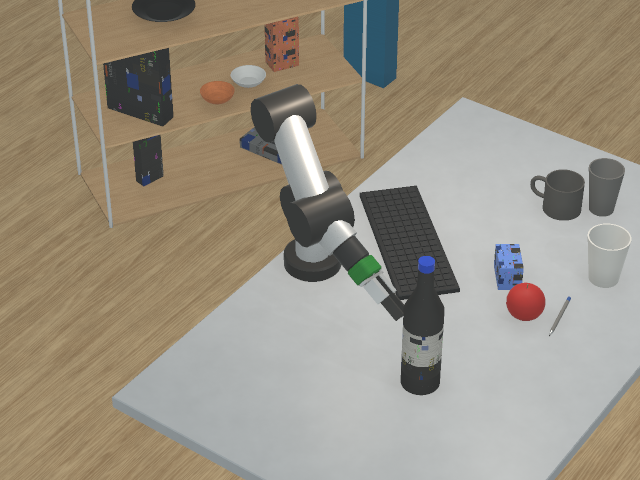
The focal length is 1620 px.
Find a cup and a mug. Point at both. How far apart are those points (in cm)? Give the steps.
Cup: at (604, 185), depth ≈ 345.8 cm
Mug: at (561, 194), depth ≈ 346.9 cm
Gap in the image plane ≈ 9.2 cm
Depth gap = 346.9 − 345.8 = 1.1 cm
Distance = √(gap in the image plane² + depth gap²) = √(9.2² + 1.1²) = 9.3 cm
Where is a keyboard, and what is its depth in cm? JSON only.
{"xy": [406, 239], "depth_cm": 343.3}
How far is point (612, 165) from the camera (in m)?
3.51
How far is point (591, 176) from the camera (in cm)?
346.8
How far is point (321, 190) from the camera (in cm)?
314.4
